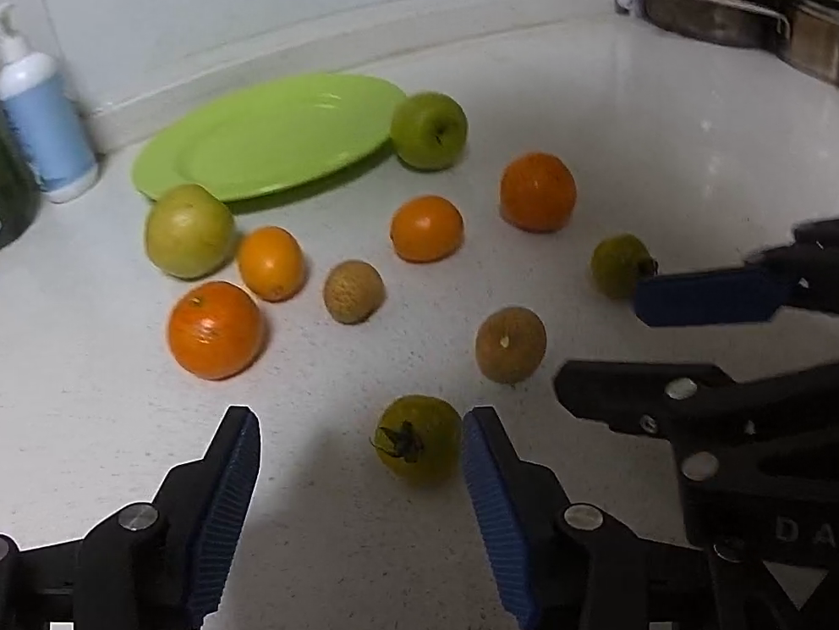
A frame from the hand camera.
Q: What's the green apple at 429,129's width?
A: 4.8 centimetres
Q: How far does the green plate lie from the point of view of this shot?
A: 40.7 centimetres
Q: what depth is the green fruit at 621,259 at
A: 20.5 centimetres
